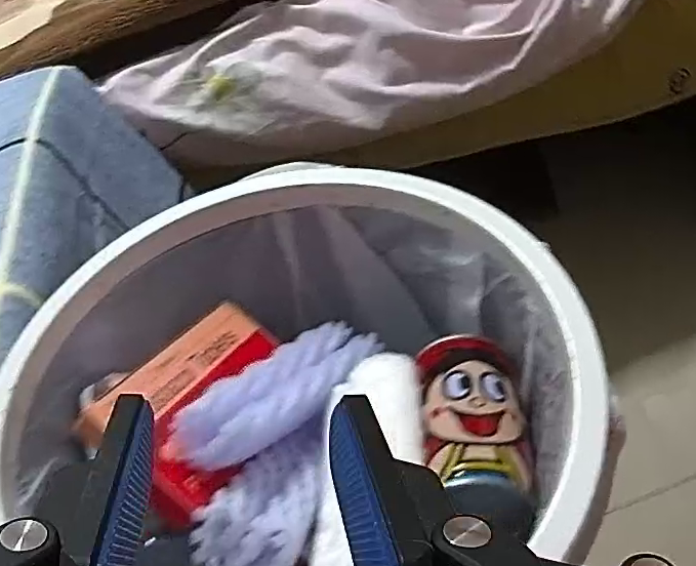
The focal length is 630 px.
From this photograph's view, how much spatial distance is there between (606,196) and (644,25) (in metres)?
0.377

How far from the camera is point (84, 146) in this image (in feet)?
1.536

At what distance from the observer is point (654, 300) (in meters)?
0.834

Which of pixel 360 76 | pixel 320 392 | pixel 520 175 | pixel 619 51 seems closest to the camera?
pixel 320 392

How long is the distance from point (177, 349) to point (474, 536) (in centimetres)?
21.1

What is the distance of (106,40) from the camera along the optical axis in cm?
58.0

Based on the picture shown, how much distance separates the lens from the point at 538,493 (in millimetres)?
218

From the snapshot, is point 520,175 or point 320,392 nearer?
point 320,392

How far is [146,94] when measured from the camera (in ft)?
1.907

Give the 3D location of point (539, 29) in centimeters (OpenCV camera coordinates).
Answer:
(20.4, -25.2, 58.9)

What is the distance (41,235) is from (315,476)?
230mm

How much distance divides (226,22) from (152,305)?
16.57 inches

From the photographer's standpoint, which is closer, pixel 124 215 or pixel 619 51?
pixel 124 215

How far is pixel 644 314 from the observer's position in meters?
0.822

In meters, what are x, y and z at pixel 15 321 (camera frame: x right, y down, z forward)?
(-0.167, 0.021, 0.288)

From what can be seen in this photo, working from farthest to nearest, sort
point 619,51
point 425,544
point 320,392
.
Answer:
1. point 619,51
2. point 320,392
3. point 425,544

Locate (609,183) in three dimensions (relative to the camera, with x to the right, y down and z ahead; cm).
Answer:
(45.0, -16.2, 100.3)

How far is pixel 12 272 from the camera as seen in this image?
12.14 inches

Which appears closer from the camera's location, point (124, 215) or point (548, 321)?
point (548, 321)

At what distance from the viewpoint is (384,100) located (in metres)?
0.603

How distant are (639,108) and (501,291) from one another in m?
0.610

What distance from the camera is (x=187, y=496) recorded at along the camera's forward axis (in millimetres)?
223

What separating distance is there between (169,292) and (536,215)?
780 millimetres
